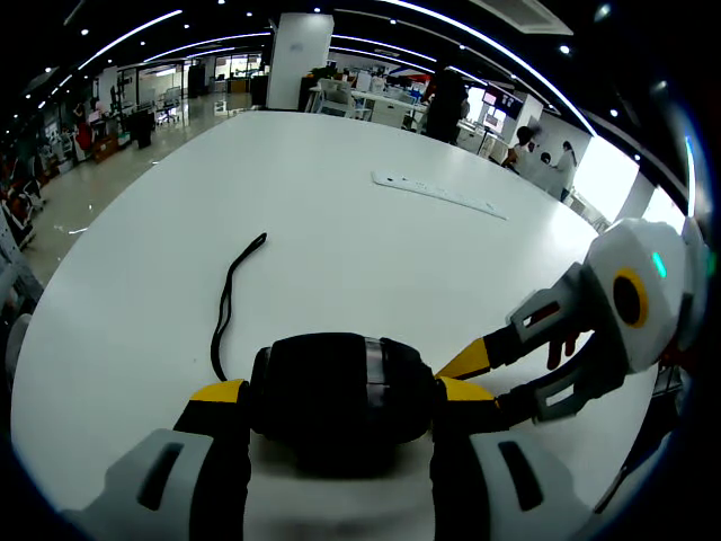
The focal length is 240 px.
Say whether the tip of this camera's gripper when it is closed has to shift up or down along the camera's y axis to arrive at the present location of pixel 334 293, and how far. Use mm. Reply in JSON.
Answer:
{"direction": "up", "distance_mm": 40}

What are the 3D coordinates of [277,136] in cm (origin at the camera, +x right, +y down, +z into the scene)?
(-16.7, -31.7, 47.6)

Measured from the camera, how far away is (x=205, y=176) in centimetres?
30.4

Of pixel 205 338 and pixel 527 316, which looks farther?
pixel 205 338

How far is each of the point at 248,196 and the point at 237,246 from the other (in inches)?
3.86

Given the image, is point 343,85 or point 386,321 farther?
point 343,85

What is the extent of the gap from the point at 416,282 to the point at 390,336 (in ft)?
0.232

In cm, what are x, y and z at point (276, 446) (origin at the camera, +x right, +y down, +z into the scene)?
(-4.3, 10.5, 11.0)

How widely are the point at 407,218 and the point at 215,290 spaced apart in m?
0.248

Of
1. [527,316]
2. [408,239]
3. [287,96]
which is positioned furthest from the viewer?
[287,96]

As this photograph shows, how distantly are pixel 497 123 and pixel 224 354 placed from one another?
3.873 meters

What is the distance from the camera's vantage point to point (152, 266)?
17.5 centimetres

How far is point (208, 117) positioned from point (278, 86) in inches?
60.48

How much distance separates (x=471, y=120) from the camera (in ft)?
8.848

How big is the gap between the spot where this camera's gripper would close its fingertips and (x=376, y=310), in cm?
8.7

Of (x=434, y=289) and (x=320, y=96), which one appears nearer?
(x=434, y=289)

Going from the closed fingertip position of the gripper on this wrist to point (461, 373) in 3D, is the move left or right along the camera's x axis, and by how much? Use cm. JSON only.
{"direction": "right", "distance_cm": 6.6}

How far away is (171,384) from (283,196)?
0.822ft

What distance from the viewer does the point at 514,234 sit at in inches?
14.37

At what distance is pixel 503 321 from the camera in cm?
21.1

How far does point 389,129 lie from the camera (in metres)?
0.747

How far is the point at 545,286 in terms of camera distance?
28.0 cm

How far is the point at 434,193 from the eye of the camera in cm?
39.0

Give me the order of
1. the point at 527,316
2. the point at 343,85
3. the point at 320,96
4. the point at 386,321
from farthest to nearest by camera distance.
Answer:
the point at 320,96
the point at 343,85
the point at 386,321
the point at 527,316

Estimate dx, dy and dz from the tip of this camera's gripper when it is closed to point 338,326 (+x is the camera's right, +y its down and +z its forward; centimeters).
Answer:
(-1.1, -1.7, 6.3)

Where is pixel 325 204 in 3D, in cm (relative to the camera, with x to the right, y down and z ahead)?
(-3.0, -8.5, 29.2)

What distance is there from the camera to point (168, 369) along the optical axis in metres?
0.122
